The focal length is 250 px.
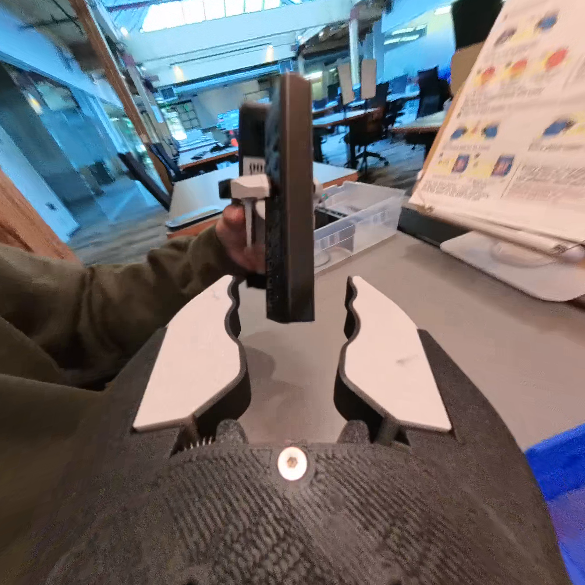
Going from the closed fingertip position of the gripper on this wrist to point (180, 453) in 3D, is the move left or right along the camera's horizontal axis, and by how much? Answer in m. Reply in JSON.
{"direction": "left", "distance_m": 0.024}

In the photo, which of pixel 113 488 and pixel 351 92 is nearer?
pixel 113 488

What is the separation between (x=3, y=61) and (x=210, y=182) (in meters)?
5.03

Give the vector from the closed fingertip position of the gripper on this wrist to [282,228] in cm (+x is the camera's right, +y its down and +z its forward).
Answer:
(-0.6, -3.3, 0.9)

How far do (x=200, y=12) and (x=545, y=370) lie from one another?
24.855ft

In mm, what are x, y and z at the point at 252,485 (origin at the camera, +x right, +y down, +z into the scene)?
(-8, 37, 47)

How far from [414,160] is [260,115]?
4.27 metres

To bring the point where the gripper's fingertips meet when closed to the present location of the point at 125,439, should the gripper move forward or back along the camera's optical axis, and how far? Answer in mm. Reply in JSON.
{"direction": "back", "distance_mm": 87}

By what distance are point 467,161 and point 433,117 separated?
2222 millimetres

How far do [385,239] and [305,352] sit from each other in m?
0.37

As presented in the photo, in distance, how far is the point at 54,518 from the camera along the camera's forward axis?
0.150 feet

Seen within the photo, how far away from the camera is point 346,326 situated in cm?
10.7

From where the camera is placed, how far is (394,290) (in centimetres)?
44.6

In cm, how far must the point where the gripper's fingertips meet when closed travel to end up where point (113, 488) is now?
11.2

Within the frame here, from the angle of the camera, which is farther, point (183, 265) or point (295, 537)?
point (183, 265)

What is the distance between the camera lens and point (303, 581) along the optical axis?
0.04m

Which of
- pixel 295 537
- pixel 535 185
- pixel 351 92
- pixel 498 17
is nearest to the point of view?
pixel 295 537

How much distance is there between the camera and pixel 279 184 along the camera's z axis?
0.518 ft

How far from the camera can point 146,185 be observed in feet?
3.79

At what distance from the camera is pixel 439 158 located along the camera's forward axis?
1.427 ft

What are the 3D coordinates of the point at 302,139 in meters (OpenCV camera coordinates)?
(0.007, -0.100, 0.161)

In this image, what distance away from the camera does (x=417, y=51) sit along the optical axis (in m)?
4.95

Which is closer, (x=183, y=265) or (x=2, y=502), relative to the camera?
(x=2, y=502)

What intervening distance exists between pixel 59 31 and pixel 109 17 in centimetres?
105.7

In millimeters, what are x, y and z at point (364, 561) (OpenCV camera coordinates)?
(11, 42, 39)

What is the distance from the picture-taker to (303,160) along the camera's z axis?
0.16 metres

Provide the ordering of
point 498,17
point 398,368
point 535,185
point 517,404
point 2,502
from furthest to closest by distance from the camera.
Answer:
point 498,17
point 535,185
point 517,404
point 2,502
point 398,368
